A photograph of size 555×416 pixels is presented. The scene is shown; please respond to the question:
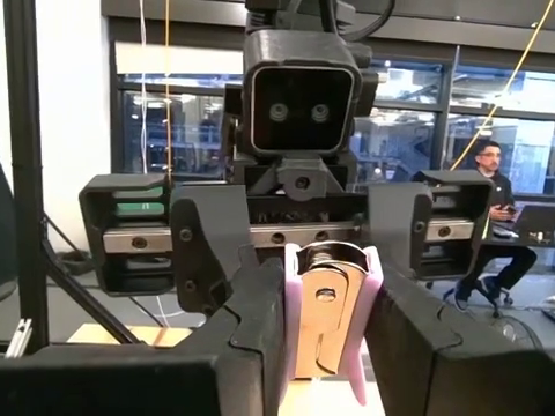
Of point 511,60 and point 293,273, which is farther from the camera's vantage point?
point 511,60

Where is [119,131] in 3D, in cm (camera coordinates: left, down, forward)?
(158.3, -77.3, 379.9)

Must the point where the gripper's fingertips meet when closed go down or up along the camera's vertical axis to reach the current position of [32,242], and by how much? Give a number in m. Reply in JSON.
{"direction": "down", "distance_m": 0.043}

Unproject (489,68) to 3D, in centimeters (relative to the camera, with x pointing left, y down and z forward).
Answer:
(-219.4, -143.9, 374.6)

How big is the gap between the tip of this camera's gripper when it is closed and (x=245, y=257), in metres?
0.044

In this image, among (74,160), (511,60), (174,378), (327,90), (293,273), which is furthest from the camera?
(511,60)

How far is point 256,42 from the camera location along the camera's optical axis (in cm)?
17.3

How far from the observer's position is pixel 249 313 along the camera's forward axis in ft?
0.231

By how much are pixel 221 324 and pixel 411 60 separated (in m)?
4.226

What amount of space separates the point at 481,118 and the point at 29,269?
4184mm

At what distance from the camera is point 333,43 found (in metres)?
0.174

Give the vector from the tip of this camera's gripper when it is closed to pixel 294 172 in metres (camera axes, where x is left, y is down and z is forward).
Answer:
(0.007, -0.035, 0.063)

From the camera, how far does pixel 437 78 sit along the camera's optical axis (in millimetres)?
3777

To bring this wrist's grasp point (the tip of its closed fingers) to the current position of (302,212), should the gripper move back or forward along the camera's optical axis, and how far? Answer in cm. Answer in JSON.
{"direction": "forward", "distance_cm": 6.7}

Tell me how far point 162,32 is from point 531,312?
168.81 inches

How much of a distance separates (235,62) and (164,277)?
3.831 meters

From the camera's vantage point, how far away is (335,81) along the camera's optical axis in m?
0.162

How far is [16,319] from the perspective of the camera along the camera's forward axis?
271.2 centimetres

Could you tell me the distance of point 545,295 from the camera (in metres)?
3.455

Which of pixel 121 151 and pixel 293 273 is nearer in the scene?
pixel 293 273

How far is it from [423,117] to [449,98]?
0.303 metres

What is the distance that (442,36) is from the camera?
365.4 centimetres

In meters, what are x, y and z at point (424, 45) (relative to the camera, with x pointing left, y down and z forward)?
(-1.504, -1.654, 3.725)

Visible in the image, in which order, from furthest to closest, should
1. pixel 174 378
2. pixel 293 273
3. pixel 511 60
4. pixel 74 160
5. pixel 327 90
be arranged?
1. pixel 511 60
2. pixel 74 160
3. pixel 327 90
4. pixel 293 273
5. pixel 174 378

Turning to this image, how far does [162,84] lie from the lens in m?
3.766

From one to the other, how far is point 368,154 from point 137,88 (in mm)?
2455

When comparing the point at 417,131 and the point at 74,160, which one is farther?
the point at 417,131
